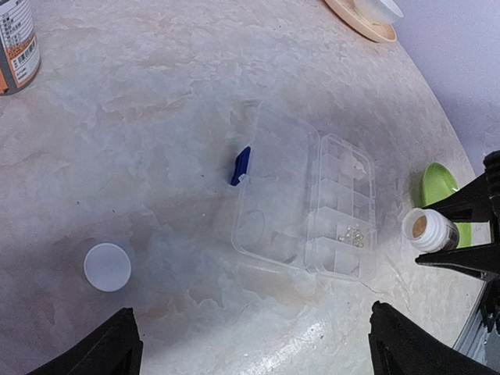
From this camera angle, which side of the white cap at 106,263 should you avoid searching to find the white bottle at 427,230: right or left?
1. left
2. right
Answer:
1
A bar sliding in from the right side of the image would reach which one last, the white bottle at 427,230 or the white cap at 106,263?
1. the white bottle
2. the white cap
Answer:
2
In a selfie-style mirrored version of this photo, is the green plate at 440,185 on the left side?
1. no
2. yes
Answer:
2
